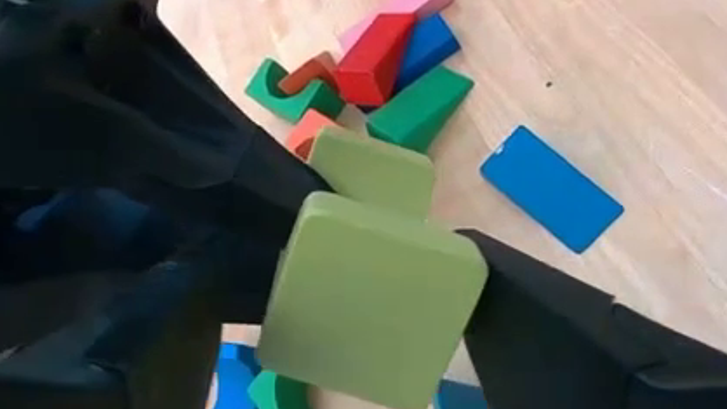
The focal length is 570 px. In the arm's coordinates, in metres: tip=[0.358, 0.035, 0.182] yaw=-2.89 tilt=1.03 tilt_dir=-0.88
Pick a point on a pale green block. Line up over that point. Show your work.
Pale green block: pixel (366, 300)
Going straight down, the gripper lands at: (345, 260)
Offset right in the picture ≈ 0.012 m
Offset up in the picture ≈ -0.014 m
Picture right, in the arm's axes = (cos(yaw), sin(yaw)) = (cos(-2.89), sin(-2.89)) = (-0.969, -0.249)
Picture up, in the arm's axes = (-sin(yaw), cos(yaw)) = (0.249, -0.969)
Move = offset right × picture right + offset up × picture up = 0.012 × (-0.969, -0.249) + (-0.014) × (0.249, -0.969) = (-0.015, 0.011) m
Goal = tip + move = (0.358, 0.035) + (-0.015, 0.011) = (0.343, 0.046) m
Length of the move = √((-0.015)² + 0.011²) = 0.019 m
Already lined up (within 0.02 m)? 0.019 < 0.02, so yes
